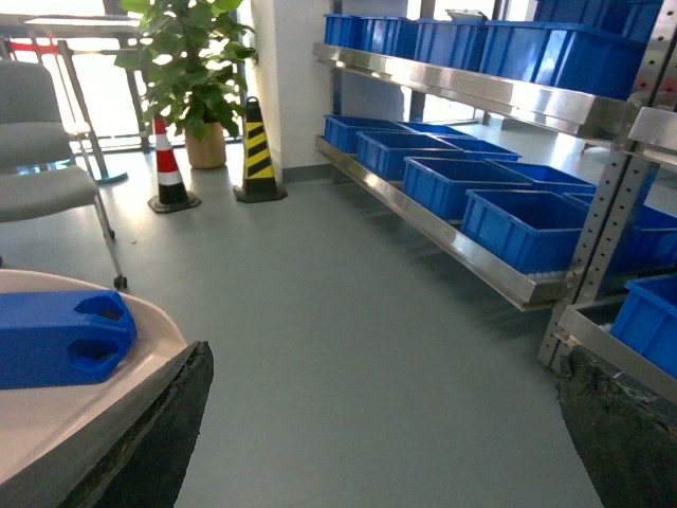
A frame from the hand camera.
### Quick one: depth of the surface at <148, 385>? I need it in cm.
8.0 cm

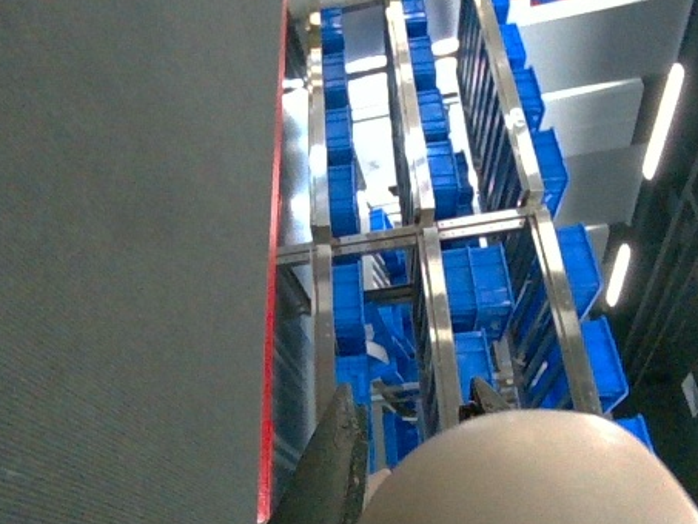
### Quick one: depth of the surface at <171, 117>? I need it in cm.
44.8 cm

